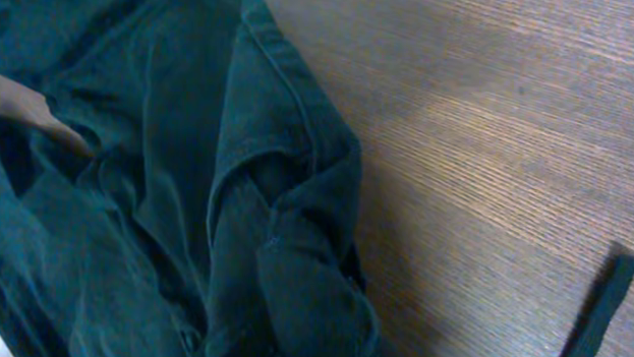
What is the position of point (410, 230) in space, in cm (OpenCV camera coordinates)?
(6.0, 3.3, 21.3)

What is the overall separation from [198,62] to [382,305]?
0.807ft

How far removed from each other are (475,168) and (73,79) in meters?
0.399

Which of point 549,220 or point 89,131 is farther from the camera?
point 89,131

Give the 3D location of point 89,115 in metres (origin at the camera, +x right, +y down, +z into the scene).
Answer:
(-0.232, -0.064, 0.330)

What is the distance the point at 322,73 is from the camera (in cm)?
25.1

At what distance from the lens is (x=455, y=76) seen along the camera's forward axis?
0.214 metres

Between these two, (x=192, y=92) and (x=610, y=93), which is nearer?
(x=610, y=93)

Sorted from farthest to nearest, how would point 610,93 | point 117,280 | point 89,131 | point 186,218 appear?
point 89,131 → point 117,280 → point 186,218 → point 610,93

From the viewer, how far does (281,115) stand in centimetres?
21.4

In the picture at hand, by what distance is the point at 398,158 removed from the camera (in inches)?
8.73

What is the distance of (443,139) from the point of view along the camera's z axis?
0.697 feet

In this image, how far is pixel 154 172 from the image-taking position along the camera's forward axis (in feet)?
0.917

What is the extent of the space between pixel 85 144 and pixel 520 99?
1.288ft

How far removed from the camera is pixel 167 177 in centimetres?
27.4

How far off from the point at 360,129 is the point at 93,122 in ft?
0.902

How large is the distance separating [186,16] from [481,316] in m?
0.329

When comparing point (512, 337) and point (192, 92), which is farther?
point (192, 92)

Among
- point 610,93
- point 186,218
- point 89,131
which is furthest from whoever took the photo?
point 89,131

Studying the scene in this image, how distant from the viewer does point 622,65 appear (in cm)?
18.2

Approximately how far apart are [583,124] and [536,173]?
0.036 metres

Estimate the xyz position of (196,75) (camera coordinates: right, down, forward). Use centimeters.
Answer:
(-10.5, -9.0, 28.6)

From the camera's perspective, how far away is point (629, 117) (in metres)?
0.178
